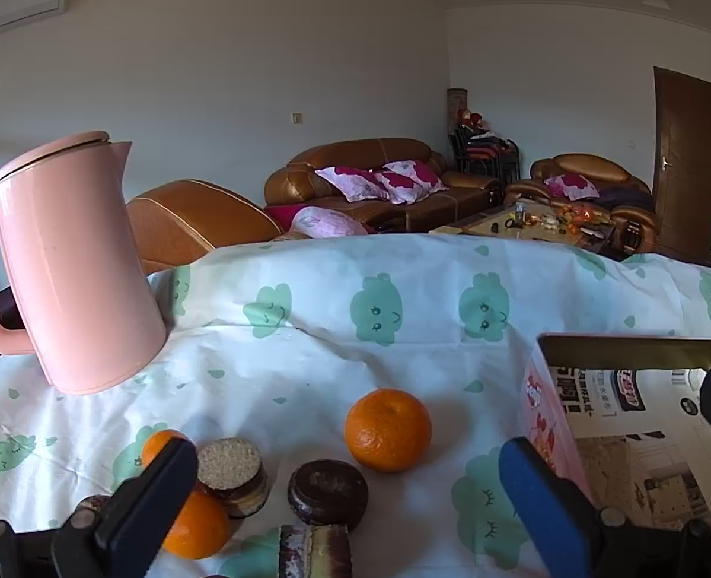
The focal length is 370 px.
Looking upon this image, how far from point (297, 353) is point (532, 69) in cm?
464.2

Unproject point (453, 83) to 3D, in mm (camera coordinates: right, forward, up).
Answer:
(1262, 4072, 2705)

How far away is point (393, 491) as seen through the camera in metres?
0.164

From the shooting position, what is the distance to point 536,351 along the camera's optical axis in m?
0.194

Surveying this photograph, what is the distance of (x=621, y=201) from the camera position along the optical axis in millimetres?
2692

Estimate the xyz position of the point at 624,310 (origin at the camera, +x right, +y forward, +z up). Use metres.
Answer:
(0.247, 0.267, -0.010)

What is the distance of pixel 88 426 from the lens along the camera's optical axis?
0.674 feet

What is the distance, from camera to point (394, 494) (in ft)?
0.532

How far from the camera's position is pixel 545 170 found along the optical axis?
3420 millimetres

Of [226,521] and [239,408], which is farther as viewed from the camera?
[239,408]

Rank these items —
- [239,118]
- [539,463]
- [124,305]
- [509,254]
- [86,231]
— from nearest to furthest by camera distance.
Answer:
[539,463], [86,231], [124,305], [509,254], [239,118]

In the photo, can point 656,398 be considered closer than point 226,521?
No

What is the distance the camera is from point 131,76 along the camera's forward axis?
1.644 metres

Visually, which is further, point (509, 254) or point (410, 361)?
point (509, 254)

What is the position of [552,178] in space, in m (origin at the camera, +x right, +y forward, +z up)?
(1.960, 3.140, 1.158)

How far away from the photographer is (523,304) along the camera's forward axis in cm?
28.6

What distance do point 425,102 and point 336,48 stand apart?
1.430 meters

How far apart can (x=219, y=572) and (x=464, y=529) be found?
11.9 centimetres

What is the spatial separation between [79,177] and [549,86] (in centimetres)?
460.2

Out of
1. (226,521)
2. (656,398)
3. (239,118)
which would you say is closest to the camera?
(226,521)

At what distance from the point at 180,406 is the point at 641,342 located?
0.333m

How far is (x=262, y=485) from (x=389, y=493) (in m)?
0.065

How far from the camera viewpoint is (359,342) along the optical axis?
0.960 ft
